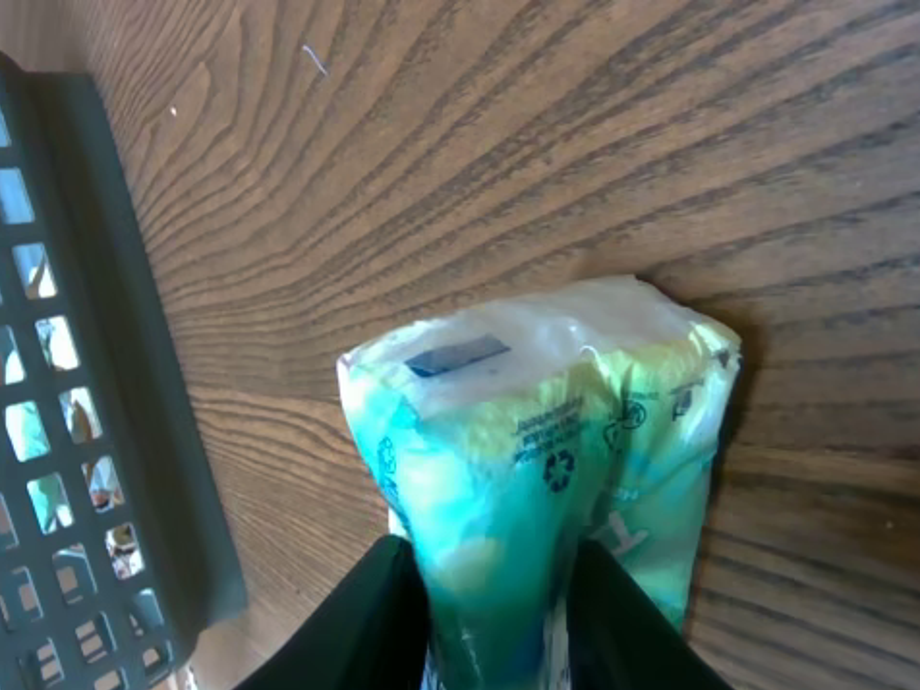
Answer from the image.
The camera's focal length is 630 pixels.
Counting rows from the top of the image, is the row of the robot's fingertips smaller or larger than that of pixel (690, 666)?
The row number is smaller for the robot's fingertips.
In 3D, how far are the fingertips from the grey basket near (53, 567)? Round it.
30 centimeters.
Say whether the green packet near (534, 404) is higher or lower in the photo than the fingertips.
The green packet near (534, 404) is higher in the photo.
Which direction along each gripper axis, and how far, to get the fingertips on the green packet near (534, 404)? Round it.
1 centimeter to the right, 3 centimeters up, 1 centimeter back.
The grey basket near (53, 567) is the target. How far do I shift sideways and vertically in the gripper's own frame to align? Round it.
In the gripper's frame, pointing the fingers straight at the grey basket near (53, 567) calls for a shift of 21 centimeters left and 15 centimeters down.
